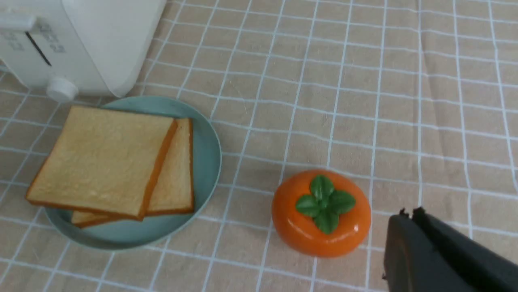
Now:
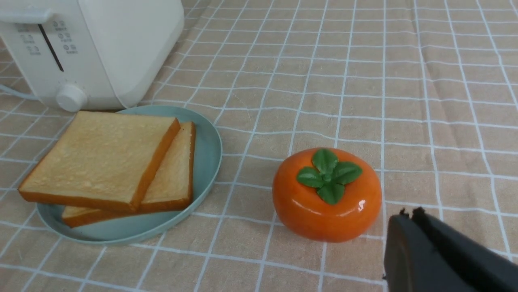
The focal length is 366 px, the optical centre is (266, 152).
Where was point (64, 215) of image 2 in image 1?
[73, 220]
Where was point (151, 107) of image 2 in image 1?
[145, 98]
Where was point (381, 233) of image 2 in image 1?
[367, 243]
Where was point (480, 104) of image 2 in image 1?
[469, 108]
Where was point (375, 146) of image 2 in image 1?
[367, 150]
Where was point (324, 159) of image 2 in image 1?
[321, 185]
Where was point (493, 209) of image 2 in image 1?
[466, 222]
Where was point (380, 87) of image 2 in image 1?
[376, 81]
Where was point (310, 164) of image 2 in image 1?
[308, 191]
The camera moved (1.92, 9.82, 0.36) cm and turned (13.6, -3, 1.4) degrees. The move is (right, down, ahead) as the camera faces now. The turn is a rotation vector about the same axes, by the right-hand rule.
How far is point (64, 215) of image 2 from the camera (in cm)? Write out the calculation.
Same point in image 1: (73, 220)
Lens distortion: small
With the camera's turn undone = (73, 220) rotated by (-13.6, 3, -1.4) degrees = (86, 318)
Shift in y = 318 - 215 = 103 px
Pixels from centre = 318 - 152 = 166 px
Depth = (focal length · move down - pixels from centre · move ahead) / shift = (366 · 9.82 - 166 · 0.36) / 103 = (3594.12 - 59.76) / 103 = 3534.36 / 103 = 34.3 cm
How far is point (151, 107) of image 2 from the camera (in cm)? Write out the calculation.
Same point in image 1: (145, 98)
Lens distortion: small
With the camera's turn undone = (145, 98) rotated by (-13.6, 3, -1.4) degrees = (166, 188)
Shift in y = 188 - 107 = 81 px
Pixels from centre = 188 - 152 = 36 px
Depth = (focal length · move down - pixels from centre · move ahead) / shift = (366 · 9.82 - 36 · 0.36) / 81 = (3594.12 - 12.96) / 81 = 3581.16 / 81 = 44.2 cm
